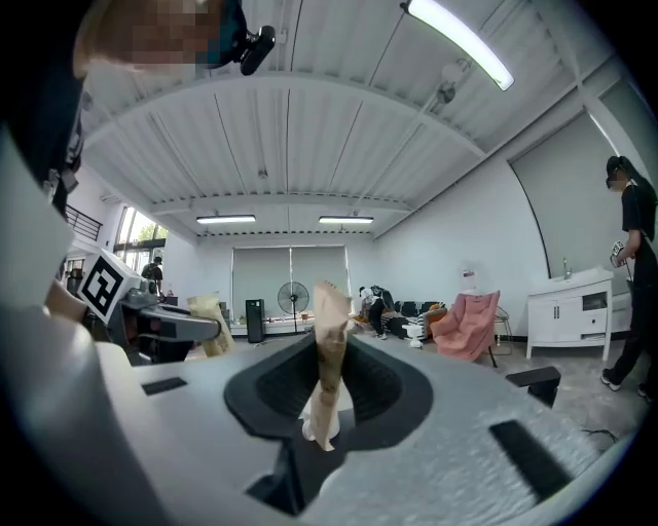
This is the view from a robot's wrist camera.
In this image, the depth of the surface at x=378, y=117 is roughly 52.6 in.
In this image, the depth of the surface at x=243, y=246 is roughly 169.4 in.
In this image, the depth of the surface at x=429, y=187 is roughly 103.7 in.
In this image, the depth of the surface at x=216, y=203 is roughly 93.1 in.
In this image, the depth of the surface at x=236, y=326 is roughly 143.0 in.
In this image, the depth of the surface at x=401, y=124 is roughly 55.3 in.
